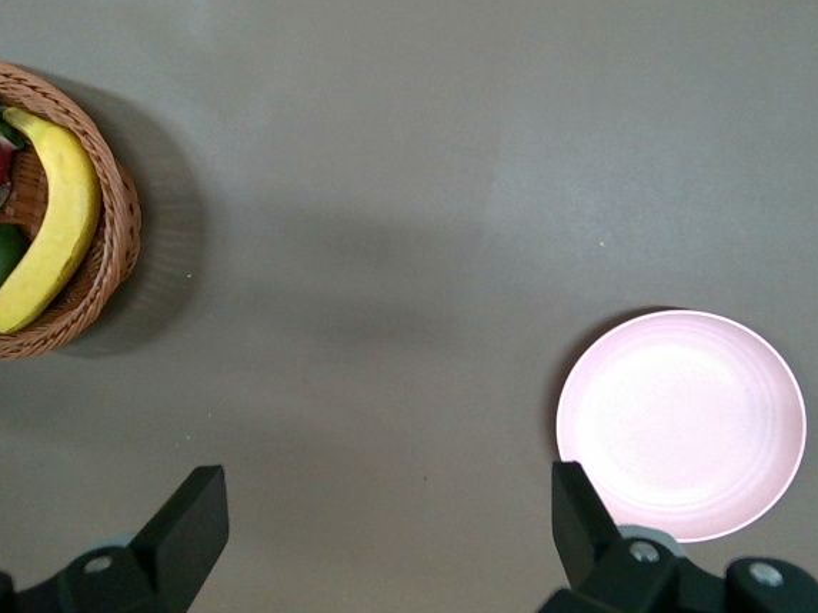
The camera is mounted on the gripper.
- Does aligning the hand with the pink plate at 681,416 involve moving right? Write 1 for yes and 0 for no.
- 1
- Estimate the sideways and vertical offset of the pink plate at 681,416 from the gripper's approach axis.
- Move the gripper 23.2 centimetres right and 9.8 centimetres down.
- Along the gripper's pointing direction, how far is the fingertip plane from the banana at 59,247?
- Something like 31.7 centimetres.
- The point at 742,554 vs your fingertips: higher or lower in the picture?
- In the picture, the point at 742,554 appears lower than the fingertips.
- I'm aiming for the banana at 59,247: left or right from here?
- For the banana at 59,247, it's left.
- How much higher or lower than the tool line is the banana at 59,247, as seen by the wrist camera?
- Jog 4.5 centimetres up.
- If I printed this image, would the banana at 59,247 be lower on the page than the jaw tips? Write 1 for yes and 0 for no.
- 0.
